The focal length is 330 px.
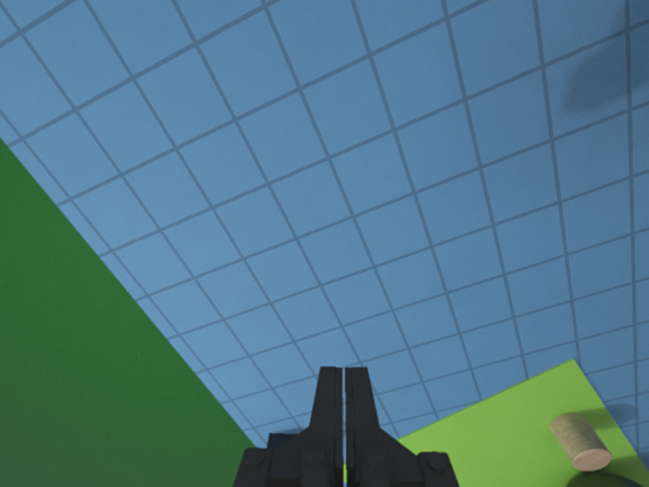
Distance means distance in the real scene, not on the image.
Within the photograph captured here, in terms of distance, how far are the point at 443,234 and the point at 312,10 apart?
0.16 meters

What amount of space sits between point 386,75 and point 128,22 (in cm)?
14.8

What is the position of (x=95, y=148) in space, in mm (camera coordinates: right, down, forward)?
(-149, -62, 217)

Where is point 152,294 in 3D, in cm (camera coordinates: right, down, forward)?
(-13.9, 4.1, 26.8)

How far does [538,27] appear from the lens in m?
0.18

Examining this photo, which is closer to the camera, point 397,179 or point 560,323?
point 397,179

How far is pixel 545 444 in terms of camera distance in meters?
0.34

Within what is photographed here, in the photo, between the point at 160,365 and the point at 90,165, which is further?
the point at 160,365

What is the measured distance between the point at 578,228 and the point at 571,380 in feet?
0.51

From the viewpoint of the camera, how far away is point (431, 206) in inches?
9.04

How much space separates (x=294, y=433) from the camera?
0.34m

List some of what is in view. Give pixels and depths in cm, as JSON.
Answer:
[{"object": "cylinder", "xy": [580, 441], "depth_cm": 29.4}]

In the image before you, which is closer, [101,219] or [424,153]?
[424,153]

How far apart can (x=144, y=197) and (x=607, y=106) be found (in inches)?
11.87

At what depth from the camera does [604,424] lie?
32.4cm

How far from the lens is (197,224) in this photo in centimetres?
24.0

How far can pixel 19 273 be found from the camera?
1069mm

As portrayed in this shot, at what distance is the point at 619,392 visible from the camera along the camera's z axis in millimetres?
306
